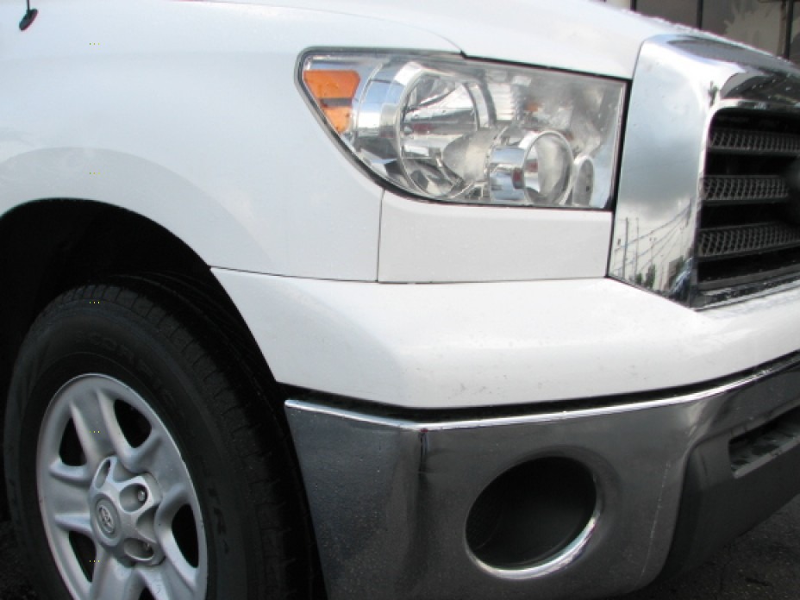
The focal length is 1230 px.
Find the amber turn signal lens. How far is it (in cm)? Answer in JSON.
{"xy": [333, 94], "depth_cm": 181.2}
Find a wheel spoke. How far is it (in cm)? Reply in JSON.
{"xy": [116, 434], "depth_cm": 211.3}
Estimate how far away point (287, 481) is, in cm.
189.7
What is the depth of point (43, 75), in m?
2.110
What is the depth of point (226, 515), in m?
1.903
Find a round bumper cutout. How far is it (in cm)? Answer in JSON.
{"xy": [533, 517], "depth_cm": 187.8}
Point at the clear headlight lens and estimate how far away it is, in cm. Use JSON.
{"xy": [472, 127], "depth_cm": 187.1}
